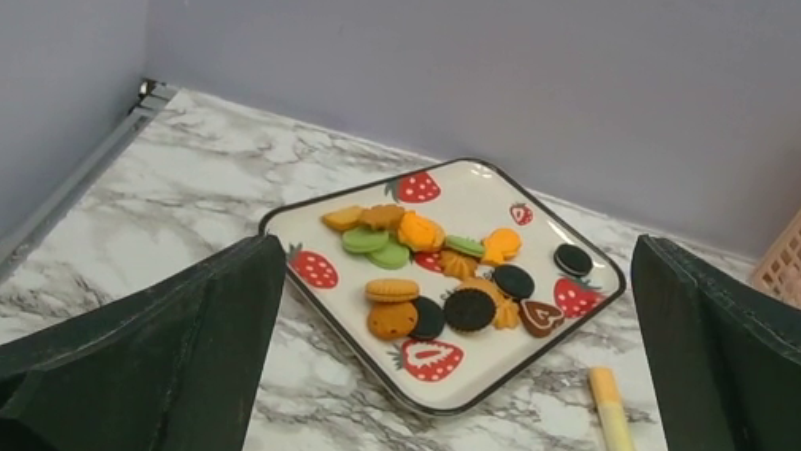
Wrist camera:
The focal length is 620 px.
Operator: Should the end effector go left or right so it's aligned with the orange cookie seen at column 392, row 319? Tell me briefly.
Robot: Left for the orange cookie seen at column 392, row 319.
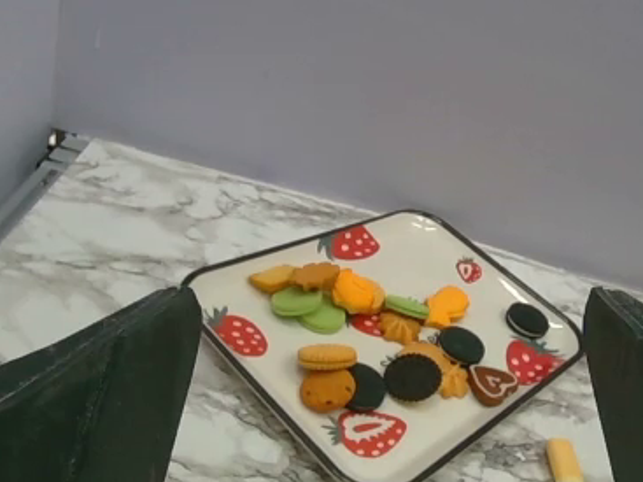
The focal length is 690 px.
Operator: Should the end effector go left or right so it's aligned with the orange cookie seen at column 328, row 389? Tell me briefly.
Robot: Left for the orange cookie seen at column 328, row 389.
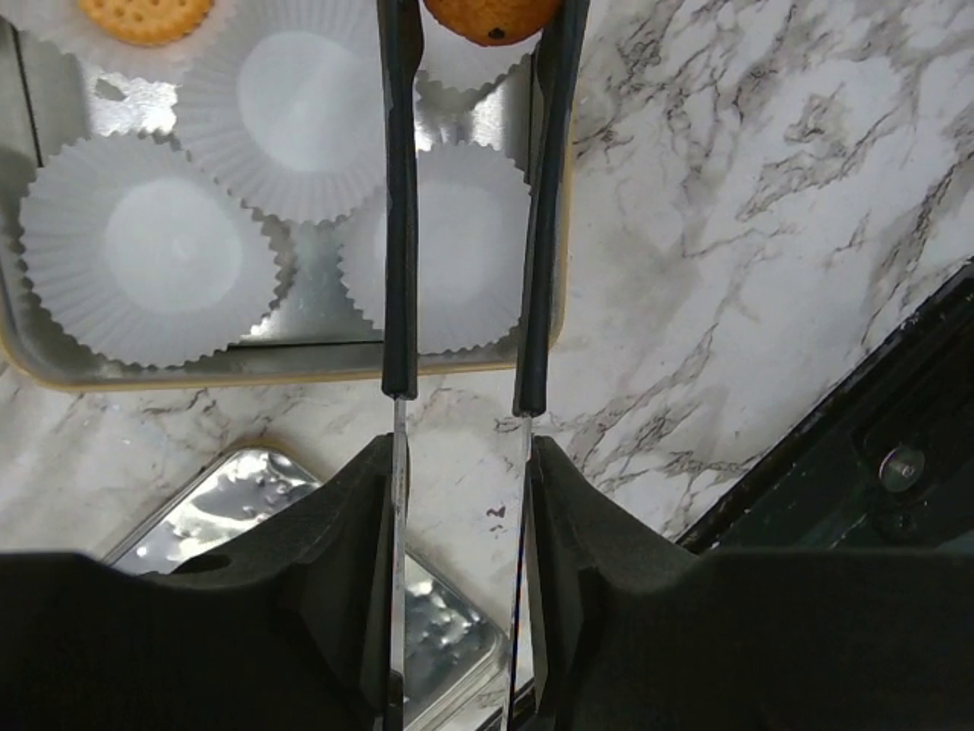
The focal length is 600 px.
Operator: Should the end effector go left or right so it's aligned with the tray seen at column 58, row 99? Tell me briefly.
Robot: Left for the tray seen at column 58, row 99.
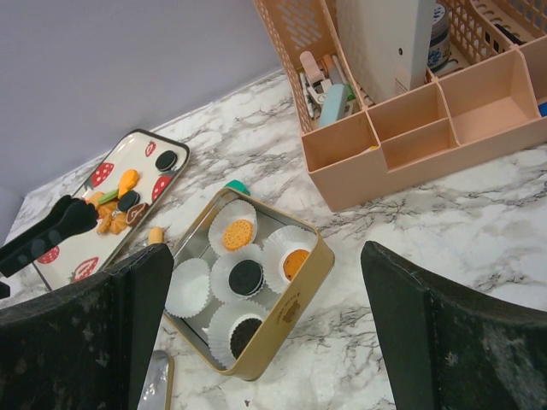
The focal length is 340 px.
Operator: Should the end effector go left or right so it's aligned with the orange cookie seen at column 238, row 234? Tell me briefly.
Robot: Left for the orange cookie seen at column 238, row 234.
